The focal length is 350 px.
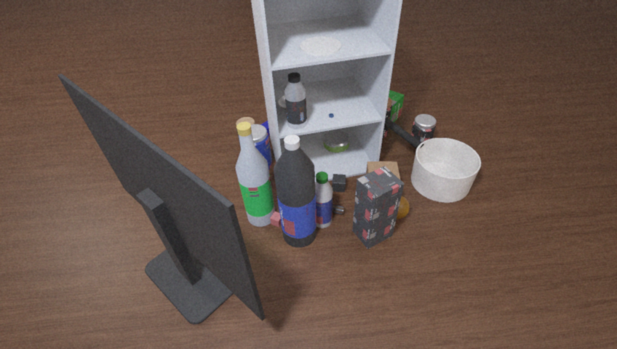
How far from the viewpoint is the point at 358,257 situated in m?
0.84

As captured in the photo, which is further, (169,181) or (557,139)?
(557,139)

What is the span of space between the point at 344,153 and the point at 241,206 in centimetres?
37.1

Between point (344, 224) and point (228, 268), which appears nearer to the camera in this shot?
point (228, 268)

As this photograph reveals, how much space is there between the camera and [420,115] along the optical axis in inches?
42.95

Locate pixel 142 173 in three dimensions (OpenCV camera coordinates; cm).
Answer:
(-29.7, -0.2, 61.8)

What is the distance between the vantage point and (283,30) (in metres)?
0.89

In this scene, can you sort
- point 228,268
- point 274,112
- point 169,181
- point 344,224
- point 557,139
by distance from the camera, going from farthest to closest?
point 557,139 → point 344,224 → point 274,112 → point 228,268 → point 169,181

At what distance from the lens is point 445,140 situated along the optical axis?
1013 millimetres

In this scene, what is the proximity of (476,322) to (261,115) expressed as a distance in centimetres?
93.8

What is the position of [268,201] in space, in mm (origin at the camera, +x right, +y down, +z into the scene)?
(-100, 69, 875)

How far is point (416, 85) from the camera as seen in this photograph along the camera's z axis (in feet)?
4.63

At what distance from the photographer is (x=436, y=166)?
1059 mm

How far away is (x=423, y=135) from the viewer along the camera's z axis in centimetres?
107.8

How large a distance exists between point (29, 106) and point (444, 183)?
1.59 meters

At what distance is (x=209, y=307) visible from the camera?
75.4 cm

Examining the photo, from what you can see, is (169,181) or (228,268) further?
(228,268)

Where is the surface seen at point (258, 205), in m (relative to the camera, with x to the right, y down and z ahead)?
(-0.124, 0.077, 0.862)

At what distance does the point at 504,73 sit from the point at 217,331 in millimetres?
1466

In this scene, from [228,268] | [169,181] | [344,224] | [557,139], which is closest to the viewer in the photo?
[169,181]

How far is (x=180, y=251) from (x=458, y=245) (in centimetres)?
65.2

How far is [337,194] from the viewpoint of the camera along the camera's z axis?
99.4cm

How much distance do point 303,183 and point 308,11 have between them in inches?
19.80
